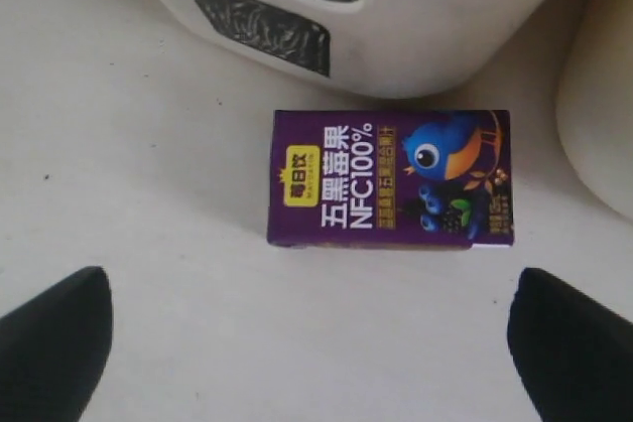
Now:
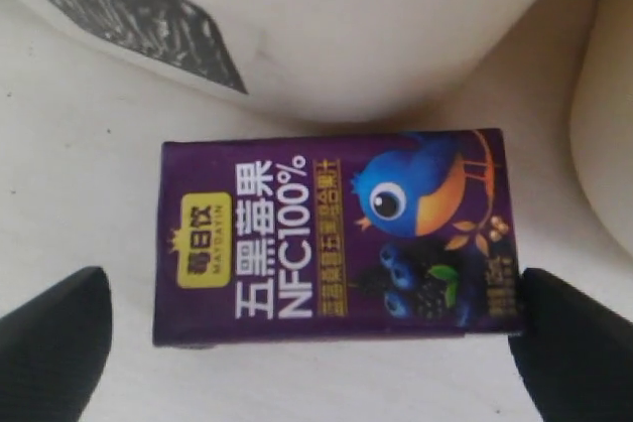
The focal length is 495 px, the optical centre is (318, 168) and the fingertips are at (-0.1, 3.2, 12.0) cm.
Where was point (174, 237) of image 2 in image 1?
[281, 173]
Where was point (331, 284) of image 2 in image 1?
[385, 209]
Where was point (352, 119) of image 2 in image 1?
[397, 97]
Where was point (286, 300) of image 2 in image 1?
[355, 217]
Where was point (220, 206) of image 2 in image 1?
[312, 155]
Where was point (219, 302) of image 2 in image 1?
[310, 216]
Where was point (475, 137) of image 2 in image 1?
[489, 115]
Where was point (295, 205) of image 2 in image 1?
[363, 156]
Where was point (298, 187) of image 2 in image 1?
[366, 144]
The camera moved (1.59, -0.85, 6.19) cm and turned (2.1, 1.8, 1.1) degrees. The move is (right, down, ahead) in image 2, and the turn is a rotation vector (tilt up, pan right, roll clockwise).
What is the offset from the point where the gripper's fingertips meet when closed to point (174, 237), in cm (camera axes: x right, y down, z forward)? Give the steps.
In image 1: (281, 173)
Lens distortion: small
Corrected for the turn = (281, 173) rotated by (-2.1, -1.8, -1.1) degrees = (266, 192)
Shift in x = 266 − 174 = 92 px
Pixels from centre = 266 − 318 = -52 px
Depth = (focal length × move right − pixels from centre × move ahead) ÷ shift = (495 × 1.59 − (-52) × 6.19) ÷ 92 = (787.05 − (-321.88)) ÷ 92 = 1108.93 ÷ 92 = 12.1 cm
Right of the camera = (x − centre x) × depth ÷ focal length = (174 − 318) × 12.1 ÷ 495 = -3.5 cm
Down from the camera = (y − centre y) × depth ÷ focal length = (237 − 168) × 12.1 ÷ 495 = 1.7 cm
Offset = (right, down, depth) − fingertips = (-3.5, 1.7, 12.1) − (-0.1, 3.2, 12.0) = (-3.4, -1.5, 0.1) cm
Between the fingers? maybe
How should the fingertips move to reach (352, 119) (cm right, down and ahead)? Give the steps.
In image 1: (397, 97)
Lens distortion: small
Corrected for the turn = (397, 97) rotated by (-2.1, -1.8, -1.1) degrees = (380, 114)
Shift in x = 380 − 352 = 28 px
Pixels from centre = 380 − 318 = 62 px
Depth = (focal length × move right − pixels from centre × move ahead) ÷ shift = (495 × 1.59 − 62 × 6.19) ÷ 28 = (787.05 − 383.78) ÷ 28 = 403.27 ÷ 28 = 14.4 cm
Right of the camera = (x − centre x) × depth ÷ focal length = (352 − 318) × 14.4 ÷ 495 = 1.0 cm
Down from the camera = (y − centre y) × depth ÷ focal length = (119 − 168) × 14.4 ÷ 495 = -1.4 cm
Offset = (right, down, depth) − fingertips = (1.0, -1.4, 14.4) − (-0.1, 3.2, 12.0) = (1.1, -4.6, 2.4) cm
Between the fingers? no
